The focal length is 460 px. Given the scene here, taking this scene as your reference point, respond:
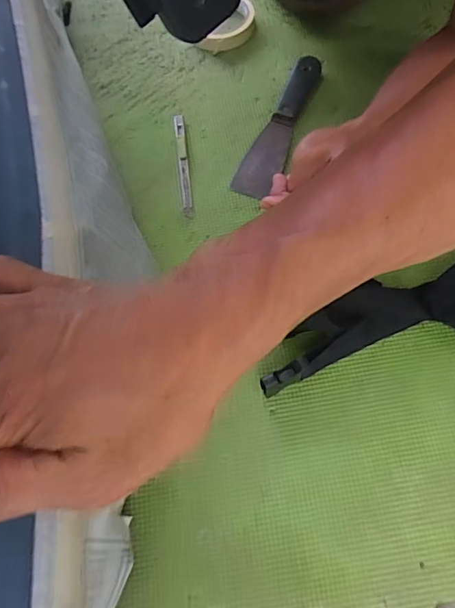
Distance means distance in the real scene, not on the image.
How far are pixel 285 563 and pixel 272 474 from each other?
62mm

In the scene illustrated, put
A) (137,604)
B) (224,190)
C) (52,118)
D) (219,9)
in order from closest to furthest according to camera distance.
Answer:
1. (219,9)
2. (52,118)
3. (137,604)
4. (224,190)

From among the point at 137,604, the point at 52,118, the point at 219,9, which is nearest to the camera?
the point at 219,9

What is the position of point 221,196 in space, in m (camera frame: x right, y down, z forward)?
(-0.006, -0.116, 0.486)

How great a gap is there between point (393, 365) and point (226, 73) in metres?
0.404

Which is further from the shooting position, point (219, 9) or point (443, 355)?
point (443, 355)

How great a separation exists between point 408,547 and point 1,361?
32.6 centimetres

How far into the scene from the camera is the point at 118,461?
0.582ft

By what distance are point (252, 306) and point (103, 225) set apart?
191 mm

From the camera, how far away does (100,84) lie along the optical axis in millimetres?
575

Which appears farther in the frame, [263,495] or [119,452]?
[263,495]

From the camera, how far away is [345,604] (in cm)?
34.8

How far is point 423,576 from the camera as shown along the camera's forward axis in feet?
1.143

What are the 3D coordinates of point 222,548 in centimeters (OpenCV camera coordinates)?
(-0.3, 18.5, 36.6)

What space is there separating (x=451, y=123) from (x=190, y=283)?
13.0cm

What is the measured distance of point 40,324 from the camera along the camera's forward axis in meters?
0.192

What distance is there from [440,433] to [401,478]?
0.051 metres

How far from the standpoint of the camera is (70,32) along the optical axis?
2.026 ft

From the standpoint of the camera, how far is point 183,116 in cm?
52.8

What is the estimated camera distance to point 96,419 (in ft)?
0.570

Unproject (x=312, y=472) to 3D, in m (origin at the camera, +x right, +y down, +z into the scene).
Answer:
(0.069, 0.134, 0.376)

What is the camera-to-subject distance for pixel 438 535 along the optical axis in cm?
35.7

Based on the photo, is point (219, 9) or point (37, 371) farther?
point (219, 9)
